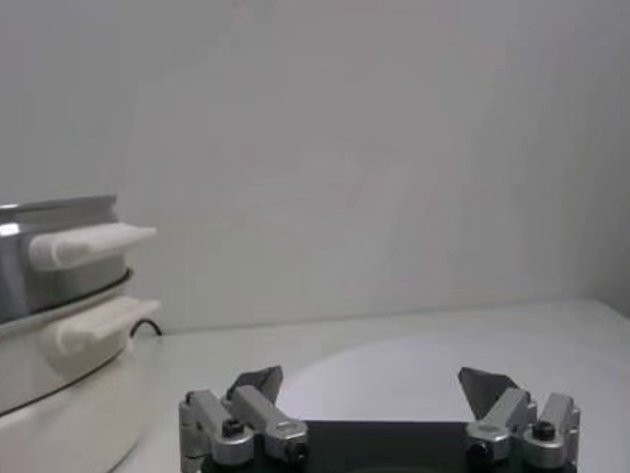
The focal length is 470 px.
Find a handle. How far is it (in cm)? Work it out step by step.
Location: (66, 250)
Edges: (29, 256), (153, 235)
Size in the image = √((153 - 29)² + (256 - 235)²) = 126 px
Physical size ≈ 8.8 cm
Distance from the camera = focal length × physical size / size in the image = 470 × 8.8 / 126 = 32.8 cm
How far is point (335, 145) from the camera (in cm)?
66.4
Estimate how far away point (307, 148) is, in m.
0.667
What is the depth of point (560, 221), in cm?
67.7
